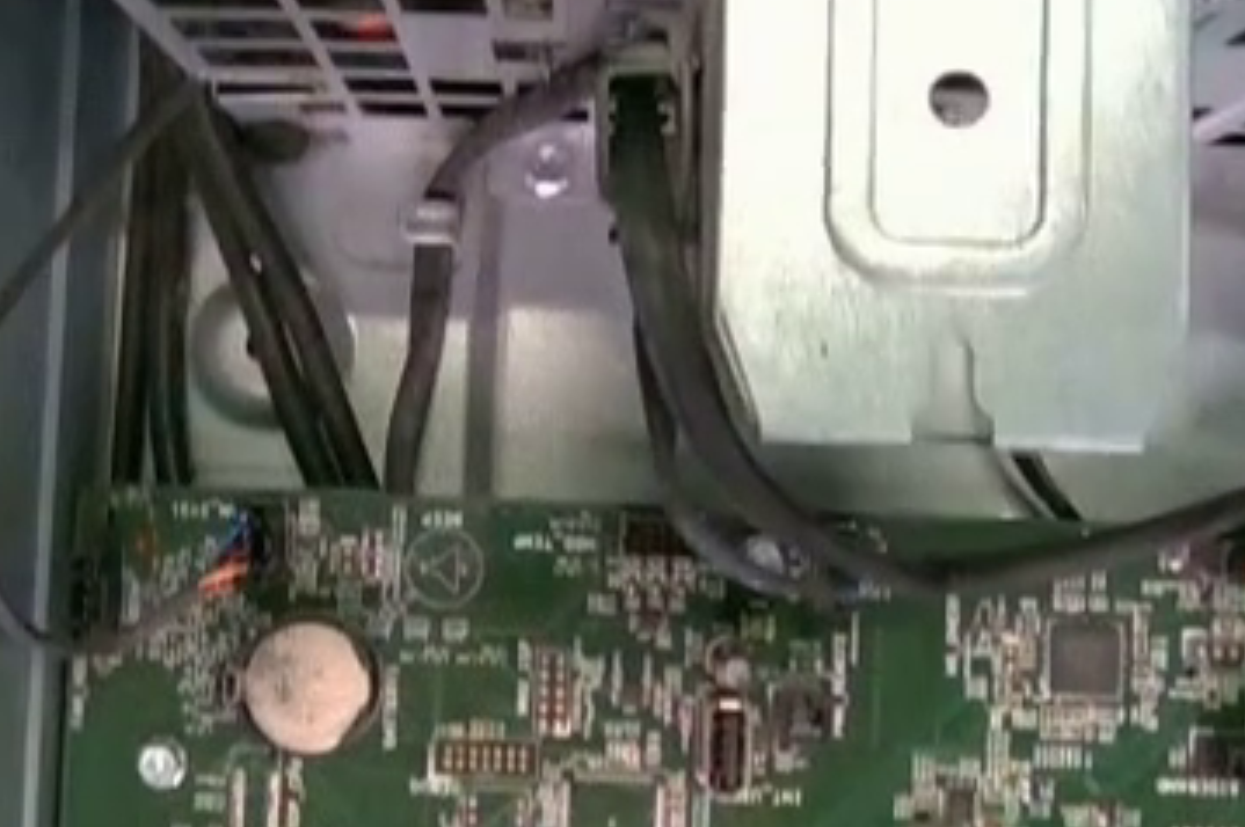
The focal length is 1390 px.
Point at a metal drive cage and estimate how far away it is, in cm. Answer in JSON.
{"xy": [937, 74], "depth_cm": 14.1}
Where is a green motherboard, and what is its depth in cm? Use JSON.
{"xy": [898, 738], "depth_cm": 21.9}
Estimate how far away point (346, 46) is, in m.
0.192
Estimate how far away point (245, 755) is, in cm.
22.1
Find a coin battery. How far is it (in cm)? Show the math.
Pixel: (307, 679)
Opposite edges: (258, 734), (356, 635)
Size in the image = √((356 - 258)² + (734 - 635)²) = 139 px
Actual size ≈ 2.2 cm
Depth = focal length · actual size / size in the image = 1390 · 2.2 / 139 = 22.0 cm
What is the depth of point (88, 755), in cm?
22.1
